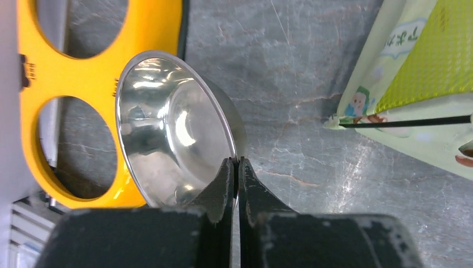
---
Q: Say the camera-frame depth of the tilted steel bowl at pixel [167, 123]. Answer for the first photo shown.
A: about 20.6 centimetres
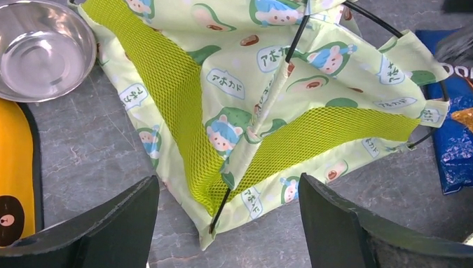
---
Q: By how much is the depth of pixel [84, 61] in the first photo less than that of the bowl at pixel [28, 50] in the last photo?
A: 13.9 centimetres
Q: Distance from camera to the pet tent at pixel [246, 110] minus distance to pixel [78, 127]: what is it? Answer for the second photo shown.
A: about -9.8 centimetres
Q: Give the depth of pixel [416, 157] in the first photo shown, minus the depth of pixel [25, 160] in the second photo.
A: -11.8 centimetres
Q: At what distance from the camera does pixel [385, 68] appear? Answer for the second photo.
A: about 26.1 centimetres
